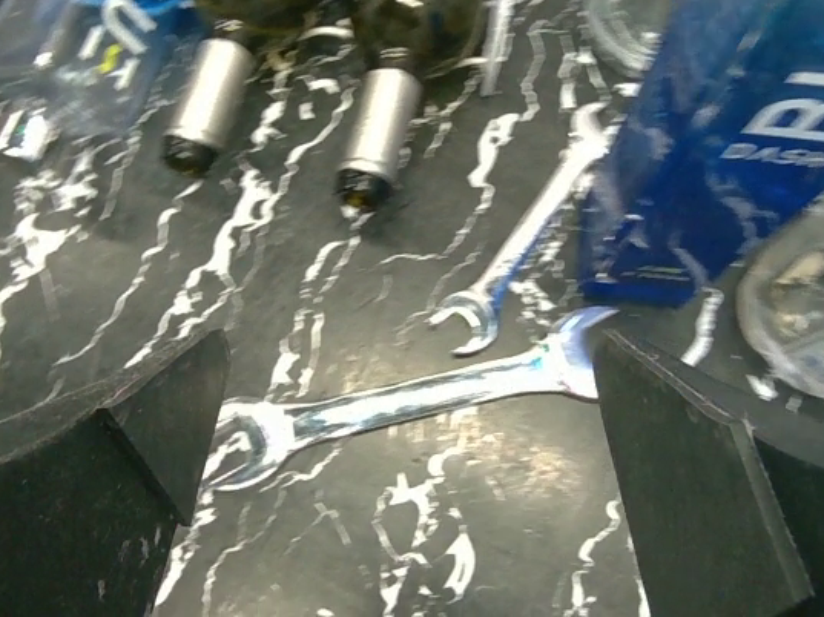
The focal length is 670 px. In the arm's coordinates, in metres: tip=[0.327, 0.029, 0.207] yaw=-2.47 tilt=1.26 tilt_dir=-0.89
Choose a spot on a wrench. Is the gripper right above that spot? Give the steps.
Wrench: pixel (473, 303)
Where the gripper would land: (412, 443)
Offset right in the image ≈ 0.032 m
Offset up in the image ≈ 0.071 m
Image right, in the arm's axes = (cos(yaw), sin(yaw)) = (cos(-2.47), sin(-2.47)) = (-0.783, -0.622)
Image up, in the arm's axes = (-sin(yaw), cos(yaw)) = (0.622, -0.783)
Move = offset right · image right + offset up · image up = 0.032 · (-0.783, -0.622) + 0.071 · (0.622, -0.783) = (0.019, -0.075) m
Target = tip + move = (0.327, 0.029) + (0.019, -0.075) = (0.346, -0.046) m
Distance to move = √(0.019² + (-0.075)²) = 0.077 m
Lined up (within 0.02 m)? 0.077 ≥ 0.02, so no
